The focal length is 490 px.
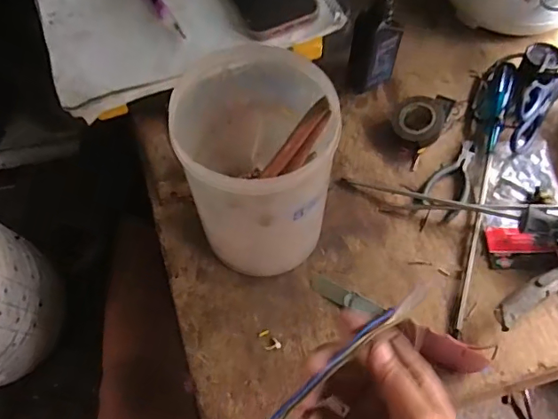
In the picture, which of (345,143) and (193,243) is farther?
(345,143)

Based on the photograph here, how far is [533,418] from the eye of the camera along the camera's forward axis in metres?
0.728

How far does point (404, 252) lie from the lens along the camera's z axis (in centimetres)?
53.5

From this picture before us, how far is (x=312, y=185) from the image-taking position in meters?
0.405

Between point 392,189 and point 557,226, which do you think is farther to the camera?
point 392,189

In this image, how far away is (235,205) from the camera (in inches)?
15.58

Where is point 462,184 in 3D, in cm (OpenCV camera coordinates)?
(21.3, -2.5, 58.0)

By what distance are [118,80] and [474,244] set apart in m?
0.414

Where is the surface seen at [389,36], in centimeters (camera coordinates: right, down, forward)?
(13.1, -19.7, 62.2)

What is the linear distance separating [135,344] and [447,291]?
403 millimetres

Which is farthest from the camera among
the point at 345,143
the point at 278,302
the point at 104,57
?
the point at 345,143

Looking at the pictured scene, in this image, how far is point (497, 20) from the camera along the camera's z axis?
2.242 ft

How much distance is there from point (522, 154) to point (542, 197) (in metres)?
0.072

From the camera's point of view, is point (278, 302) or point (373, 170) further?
point (373, 170)

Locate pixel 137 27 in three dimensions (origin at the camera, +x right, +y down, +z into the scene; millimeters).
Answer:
(-150, -188, 571)

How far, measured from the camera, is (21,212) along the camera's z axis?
1013 millimetres

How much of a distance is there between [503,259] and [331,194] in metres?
0.202

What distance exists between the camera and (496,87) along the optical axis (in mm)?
643

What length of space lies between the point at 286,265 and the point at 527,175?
0.305 metres

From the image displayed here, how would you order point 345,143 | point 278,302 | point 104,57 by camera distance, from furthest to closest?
point 345,143 → point 104,57 → point 278,302

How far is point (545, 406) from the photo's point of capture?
2.457 ft

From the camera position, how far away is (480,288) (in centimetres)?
50.9

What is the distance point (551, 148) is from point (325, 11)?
31.4 cm
